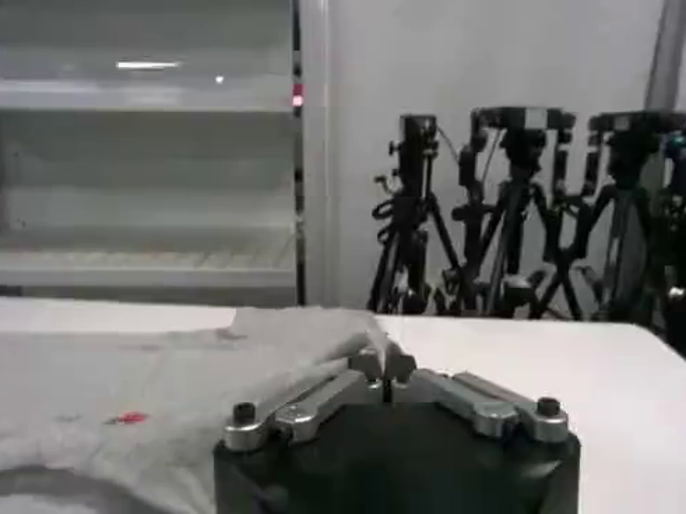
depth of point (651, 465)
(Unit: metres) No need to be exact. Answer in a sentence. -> It's about 0.3 metres away.
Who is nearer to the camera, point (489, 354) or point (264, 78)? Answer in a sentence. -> Point (489, 354) sits closer.
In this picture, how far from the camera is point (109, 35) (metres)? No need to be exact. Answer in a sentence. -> Its depth is about 1.3 metres.
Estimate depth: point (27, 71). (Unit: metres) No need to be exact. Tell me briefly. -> Roughly 1.3 metres from the viewpoint.
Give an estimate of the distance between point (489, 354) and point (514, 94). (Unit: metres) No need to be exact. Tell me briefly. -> ~1.2 metres
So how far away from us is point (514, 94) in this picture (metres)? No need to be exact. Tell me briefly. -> Maybe 1.5 metres.
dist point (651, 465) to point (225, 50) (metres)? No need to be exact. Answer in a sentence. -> The distance is about 1.3 metres.
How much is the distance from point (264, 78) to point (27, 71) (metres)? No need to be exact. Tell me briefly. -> Approximately 0.6 metres.
